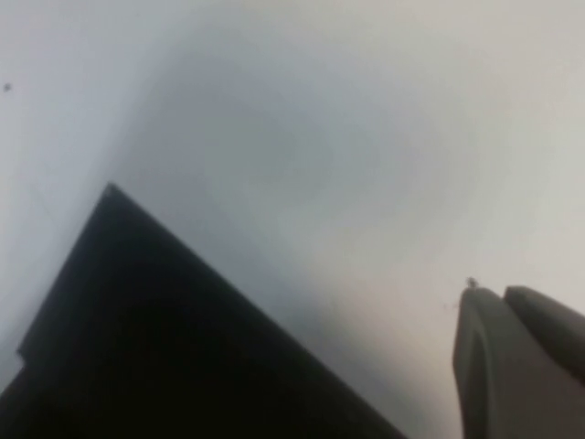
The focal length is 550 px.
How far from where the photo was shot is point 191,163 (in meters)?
0.203

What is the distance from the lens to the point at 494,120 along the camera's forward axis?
7.45 inches

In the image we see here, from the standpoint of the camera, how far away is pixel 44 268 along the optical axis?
209mm

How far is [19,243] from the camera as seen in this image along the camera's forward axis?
212 mm

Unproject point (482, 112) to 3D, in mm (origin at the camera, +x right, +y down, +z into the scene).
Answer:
(69, -40, 194)

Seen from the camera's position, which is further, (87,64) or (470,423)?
(87,64)

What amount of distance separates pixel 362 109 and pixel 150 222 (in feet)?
0.288

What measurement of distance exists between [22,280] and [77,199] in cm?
3.7

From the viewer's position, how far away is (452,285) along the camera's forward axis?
0.616ft

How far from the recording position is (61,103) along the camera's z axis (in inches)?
8.28

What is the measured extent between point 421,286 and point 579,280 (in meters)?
0.050

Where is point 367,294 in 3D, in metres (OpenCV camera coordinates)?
(0.029, 0.024, 0.191)

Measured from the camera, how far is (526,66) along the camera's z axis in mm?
189

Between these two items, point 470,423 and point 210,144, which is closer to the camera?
point 470,423

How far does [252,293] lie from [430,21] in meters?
0.115

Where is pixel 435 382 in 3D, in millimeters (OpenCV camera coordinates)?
(51, 53, 186)

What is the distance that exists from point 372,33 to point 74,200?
0.126 metres

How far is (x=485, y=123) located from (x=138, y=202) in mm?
128

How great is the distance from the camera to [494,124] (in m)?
0.190

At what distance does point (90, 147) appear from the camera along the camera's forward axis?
20.8 cm

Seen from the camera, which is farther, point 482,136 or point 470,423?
point 482,136
